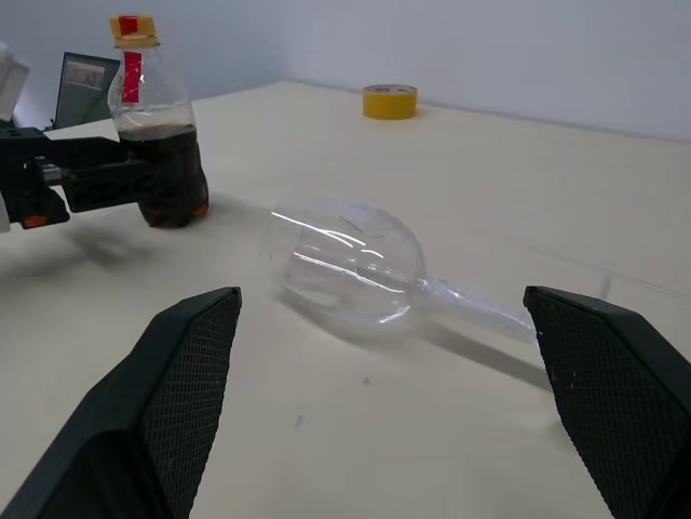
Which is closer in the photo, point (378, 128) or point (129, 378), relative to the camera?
point (129, 378)

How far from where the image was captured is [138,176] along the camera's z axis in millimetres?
336

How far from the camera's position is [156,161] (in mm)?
343

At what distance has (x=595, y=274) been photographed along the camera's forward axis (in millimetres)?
330

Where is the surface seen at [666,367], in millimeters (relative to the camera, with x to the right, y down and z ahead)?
(49, 16, 64)

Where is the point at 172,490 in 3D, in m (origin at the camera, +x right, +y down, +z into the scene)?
(-0.025, 0.035, 0.064)

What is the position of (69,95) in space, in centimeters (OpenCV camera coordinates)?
(-61.0, -36.8, 95.7)

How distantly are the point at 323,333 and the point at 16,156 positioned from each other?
0.753ft

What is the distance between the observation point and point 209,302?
87 millimetres

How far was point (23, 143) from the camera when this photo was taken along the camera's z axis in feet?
0.91

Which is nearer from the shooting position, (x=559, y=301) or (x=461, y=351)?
(x=559, y=301)

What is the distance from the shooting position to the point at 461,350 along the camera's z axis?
0.851 feet

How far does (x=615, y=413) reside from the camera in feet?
0.23

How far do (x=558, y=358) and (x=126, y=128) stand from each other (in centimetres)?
34.3

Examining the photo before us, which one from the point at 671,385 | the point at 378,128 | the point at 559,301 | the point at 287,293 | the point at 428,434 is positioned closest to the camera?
the point at 671,385

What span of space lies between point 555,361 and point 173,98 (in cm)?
34.0

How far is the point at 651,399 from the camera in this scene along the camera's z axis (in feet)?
0.20

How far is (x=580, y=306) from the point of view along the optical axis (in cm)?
8.3

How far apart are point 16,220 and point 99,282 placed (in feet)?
0.23

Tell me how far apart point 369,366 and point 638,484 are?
0.632 ft

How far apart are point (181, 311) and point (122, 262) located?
12.18 inches

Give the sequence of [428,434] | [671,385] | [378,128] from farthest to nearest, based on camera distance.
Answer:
[378,128] > [428,434] > [671,385]
